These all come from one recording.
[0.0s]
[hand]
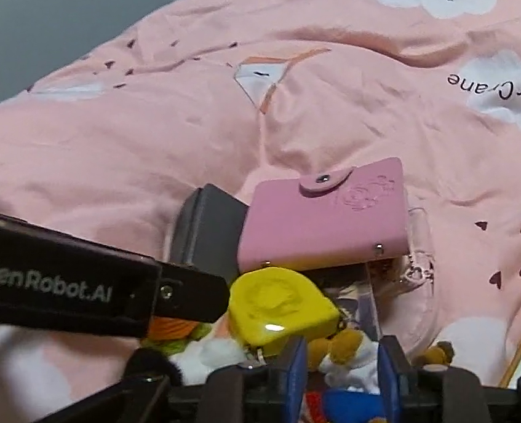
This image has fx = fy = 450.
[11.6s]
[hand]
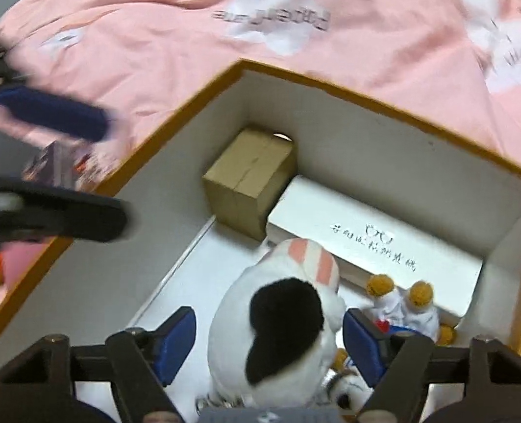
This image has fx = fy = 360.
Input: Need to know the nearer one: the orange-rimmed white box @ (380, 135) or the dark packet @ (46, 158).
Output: the orange-rimmed white box
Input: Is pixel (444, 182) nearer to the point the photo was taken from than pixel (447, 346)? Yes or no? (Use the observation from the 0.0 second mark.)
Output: no
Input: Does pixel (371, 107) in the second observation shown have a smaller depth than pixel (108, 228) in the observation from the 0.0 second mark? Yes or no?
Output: yes
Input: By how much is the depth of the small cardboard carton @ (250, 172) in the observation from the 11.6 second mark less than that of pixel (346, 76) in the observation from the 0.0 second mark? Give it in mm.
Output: 195 millimeters
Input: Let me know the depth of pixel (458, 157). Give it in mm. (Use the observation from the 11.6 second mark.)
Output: about 195 millimeters
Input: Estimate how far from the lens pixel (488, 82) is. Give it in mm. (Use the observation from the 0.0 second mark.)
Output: about 465 millimeters
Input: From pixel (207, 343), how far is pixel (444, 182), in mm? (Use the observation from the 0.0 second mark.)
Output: about 256 millimeters
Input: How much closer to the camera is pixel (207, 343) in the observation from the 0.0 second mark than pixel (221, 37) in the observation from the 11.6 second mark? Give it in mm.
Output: 203 millimeters
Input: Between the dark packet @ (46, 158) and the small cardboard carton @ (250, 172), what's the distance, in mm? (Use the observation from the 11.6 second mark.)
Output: about 178 millimeters
